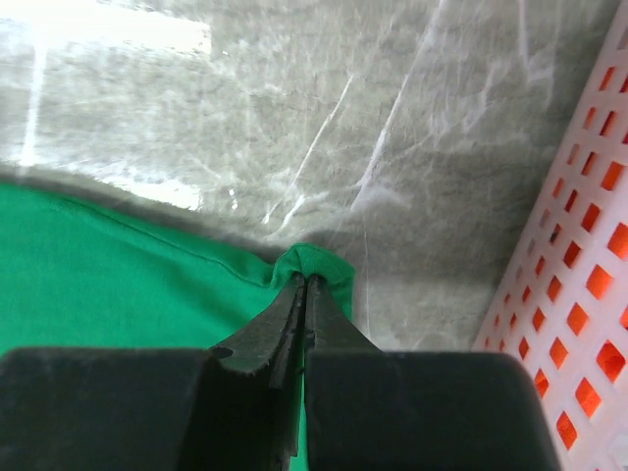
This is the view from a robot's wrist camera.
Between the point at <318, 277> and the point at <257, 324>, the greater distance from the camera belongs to the point at <318, 277>.
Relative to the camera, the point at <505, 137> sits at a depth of 14.2cm.
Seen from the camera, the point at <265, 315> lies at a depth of 10.0cm.
